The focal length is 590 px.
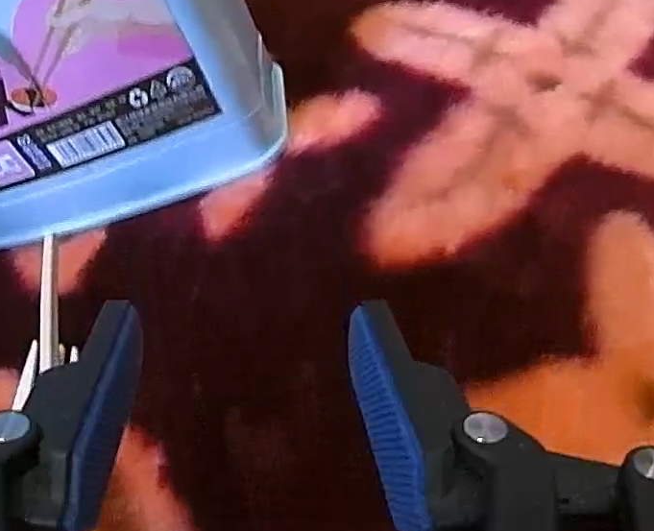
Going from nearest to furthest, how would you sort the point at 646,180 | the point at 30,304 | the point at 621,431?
1. the point at 621,431
2. the point at 646,180
3. the point at 30,304

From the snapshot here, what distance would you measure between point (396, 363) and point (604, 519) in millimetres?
44

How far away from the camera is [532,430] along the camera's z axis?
12.7 cm

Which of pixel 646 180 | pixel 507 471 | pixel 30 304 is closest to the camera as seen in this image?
pixel 507 471

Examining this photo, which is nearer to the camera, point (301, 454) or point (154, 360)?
point (301, 454)

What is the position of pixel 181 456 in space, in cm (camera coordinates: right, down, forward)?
(-3.6, 5.1, 14.6)

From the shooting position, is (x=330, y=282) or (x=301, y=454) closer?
(x=301, y=454)

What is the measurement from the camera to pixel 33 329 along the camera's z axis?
182 mm

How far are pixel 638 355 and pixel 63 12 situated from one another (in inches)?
6.97

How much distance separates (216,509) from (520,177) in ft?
0.410

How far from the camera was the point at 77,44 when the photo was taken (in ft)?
0.500

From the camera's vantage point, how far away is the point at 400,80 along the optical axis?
208 millimetres

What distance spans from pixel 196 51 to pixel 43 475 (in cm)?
13.4

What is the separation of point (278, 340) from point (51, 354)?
69mm

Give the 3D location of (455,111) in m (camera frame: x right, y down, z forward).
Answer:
(0.045, -0.051, 0.193)

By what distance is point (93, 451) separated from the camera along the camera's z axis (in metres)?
0.081

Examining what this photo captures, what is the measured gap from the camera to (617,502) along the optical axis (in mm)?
75

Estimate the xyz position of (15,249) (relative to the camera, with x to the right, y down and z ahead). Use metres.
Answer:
(-0.124, -0.003, 0.213)

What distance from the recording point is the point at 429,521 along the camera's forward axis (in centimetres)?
7.2

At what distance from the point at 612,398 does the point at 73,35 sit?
6.81 inches

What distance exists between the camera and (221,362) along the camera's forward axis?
6.26 inches

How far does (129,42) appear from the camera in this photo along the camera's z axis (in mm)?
157

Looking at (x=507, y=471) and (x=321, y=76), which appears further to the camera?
(x=321, y=76)
